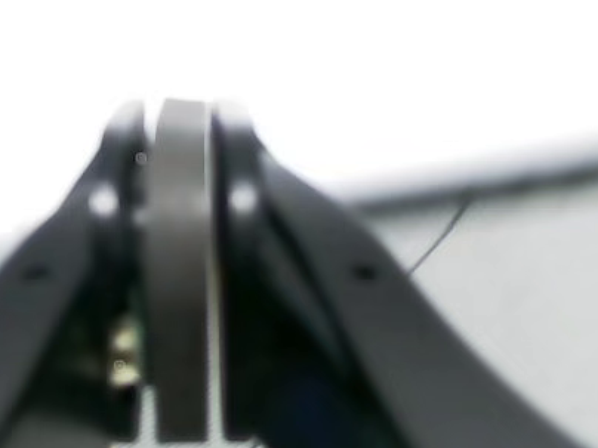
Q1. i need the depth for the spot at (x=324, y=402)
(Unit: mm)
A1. ~83 mm

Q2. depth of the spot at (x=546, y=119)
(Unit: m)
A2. ~0.188 m

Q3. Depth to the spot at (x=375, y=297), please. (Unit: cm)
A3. ~8.3 cm

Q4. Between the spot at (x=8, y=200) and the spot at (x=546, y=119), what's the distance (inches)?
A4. ~4.8 in

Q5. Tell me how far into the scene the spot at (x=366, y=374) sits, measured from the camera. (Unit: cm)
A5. ~7.3 cm

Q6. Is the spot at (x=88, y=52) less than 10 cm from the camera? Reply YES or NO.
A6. NO

